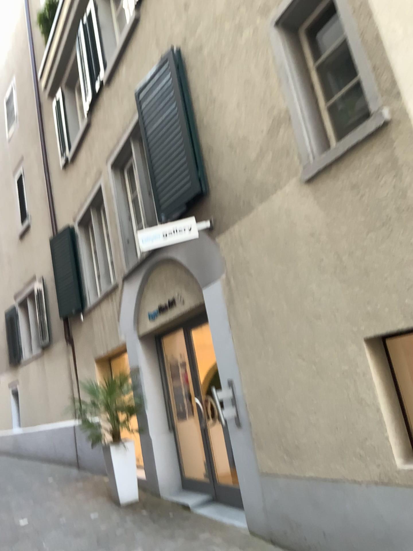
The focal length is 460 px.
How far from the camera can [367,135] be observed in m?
2.70

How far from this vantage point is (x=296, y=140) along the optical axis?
3232 millimetres

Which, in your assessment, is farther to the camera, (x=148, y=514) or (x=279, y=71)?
(x=148, y=514)

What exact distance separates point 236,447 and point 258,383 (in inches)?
28.8

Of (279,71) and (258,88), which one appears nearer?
(279,71)

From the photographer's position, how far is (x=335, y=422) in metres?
3.02

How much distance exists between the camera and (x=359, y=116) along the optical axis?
9.78ft

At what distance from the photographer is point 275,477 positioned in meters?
3.60

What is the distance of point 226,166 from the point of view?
4047 mm

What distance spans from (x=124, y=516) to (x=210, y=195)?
346cm

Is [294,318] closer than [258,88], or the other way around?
[294,318]

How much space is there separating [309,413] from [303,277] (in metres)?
0.95

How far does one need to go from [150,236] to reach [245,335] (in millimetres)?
1372

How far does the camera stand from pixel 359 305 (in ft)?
9.23

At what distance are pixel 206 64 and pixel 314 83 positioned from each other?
1.31 metres

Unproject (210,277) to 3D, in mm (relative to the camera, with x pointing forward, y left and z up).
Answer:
(4293, -32, -34)

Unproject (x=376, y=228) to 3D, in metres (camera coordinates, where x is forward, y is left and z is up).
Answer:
(2.68, -0.98, 0.26)

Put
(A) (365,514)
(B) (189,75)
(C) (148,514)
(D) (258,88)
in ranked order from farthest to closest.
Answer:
(C) (148,514) → (B) (189,75) → (D) (258,88) → (A) (365,514)

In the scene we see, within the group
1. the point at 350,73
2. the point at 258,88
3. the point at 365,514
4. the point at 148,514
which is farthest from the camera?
the point at 148,514

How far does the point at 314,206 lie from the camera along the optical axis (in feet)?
10.2

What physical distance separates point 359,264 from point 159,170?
264cm

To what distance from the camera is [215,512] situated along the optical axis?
4.53 meters

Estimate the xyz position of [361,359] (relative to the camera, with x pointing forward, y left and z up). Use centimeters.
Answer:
(282, -94, -52)
